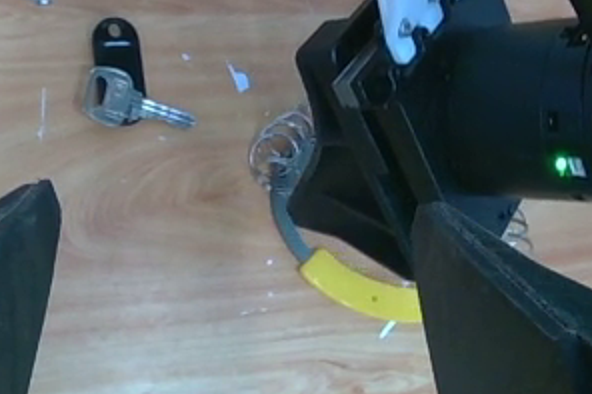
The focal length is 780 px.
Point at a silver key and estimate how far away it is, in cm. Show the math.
Position in the image: (113, 103)
Endpoints: (87, 88), (192, 123)
Apparent span = sqrt((192 - 87)**2 + (123 - 88)**2) = 111 px
True span ~ 4.9 cm
Depth = focal length * true span / apparent span = 780 * 4.9 / 111 = 34.4 cm
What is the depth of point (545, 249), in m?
0.430
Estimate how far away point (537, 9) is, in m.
0.455
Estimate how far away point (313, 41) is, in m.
0.248
